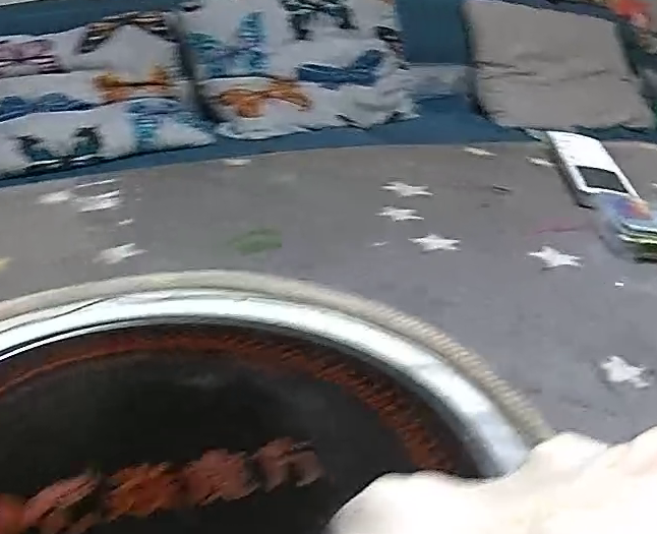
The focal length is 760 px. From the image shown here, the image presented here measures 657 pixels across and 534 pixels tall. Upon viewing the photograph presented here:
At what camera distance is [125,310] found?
1.158 ft

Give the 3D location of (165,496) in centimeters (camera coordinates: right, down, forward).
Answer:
(-5.4, 7.6, 24.0)

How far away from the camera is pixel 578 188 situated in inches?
21.10

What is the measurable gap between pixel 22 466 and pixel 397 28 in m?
2.025

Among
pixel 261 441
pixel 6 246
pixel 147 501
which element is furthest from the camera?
pixel 6 246

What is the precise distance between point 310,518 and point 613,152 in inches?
21.63

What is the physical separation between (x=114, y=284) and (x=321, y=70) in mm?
1714

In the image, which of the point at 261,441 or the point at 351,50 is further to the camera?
the point at 351,50

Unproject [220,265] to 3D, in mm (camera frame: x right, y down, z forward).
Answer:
(-57, -1, 398)

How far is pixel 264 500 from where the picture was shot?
0.242m

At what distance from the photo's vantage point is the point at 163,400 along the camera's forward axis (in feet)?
0.954

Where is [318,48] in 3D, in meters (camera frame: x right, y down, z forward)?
(-0.007, -0.594, 2.000)

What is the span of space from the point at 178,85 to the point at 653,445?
5.866 feet

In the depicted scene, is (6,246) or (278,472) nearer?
(278,472)

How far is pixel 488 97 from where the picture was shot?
2.246 metres

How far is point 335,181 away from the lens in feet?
1.743

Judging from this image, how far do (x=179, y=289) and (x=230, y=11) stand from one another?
1704mm

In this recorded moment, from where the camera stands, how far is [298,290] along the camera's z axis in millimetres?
375

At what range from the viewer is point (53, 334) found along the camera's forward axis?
332 millimetres

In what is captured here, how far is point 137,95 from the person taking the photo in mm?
1791

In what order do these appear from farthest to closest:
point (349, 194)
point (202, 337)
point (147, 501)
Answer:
point (349, 194)
point (202, 337)
point (147, 501)

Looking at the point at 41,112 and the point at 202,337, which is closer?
the point at 202,337

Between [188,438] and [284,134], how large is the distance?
5.451 feet
